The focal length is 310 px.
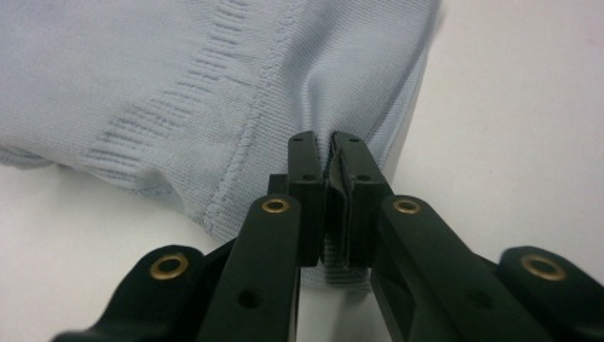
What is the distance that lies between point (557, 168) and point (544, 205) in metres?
0.02

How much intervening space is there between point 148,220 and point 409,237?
0.309ft

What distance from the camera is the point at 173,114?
0.11 m

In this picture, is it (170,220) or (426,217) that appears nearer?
(426,217)

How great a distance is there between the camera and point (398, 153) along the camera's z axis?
0.383ft

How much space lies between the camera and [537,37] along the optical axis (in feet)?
0.44

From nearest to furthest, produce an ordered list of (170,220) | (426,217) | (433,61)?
(426,217)
(170,220)
(433,61)

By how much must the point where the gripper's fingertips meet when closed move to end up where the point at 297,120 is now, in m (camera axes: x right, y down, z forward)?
(-0.012, -0.021, 0.003)

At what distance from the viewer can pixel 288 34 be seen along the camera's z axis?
127 mm

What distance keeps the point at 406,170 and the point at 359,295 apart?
0.165 feet

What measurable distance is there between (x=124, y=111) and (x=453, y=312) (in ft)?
0.39

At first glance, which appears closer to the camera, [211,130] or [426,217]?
[426,217]

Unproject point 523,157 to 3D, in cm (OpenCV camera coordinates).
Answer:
(8.0, -0.5, 11.1)

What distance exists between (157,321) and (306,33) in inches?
4.56

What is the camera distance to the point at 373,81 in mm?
118

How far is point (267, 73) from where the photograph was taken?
4.75 inches

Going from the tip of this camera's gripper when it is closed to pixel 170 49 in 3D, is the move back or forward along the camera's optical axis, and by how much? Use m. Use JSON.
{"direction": "forward", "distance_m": 0.022}

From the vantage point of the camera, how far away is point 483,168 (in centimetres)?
11.1

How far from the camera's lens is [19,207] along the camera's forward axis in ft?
0.43

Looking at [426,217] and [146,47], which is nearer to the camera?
[426,217]

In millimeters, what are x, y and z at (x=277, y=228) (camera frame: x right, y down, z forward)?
(-5, 13, 68)

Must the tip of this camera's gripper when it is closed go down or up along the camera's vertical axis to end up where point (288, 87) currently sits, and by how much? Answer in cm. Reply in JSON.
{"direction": "up", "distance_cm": 3.4}

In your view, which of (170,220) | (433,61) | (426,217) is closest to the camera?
(426,217)

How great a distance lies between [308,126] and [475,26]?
0.10 m

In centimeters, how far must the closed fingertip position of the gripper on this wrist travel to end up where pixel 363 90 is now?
3.5

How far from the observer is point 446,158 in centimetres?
11.5

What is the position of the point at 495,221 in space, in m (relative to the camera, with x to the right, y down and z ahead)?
(0.064, 0.017, 0.102)
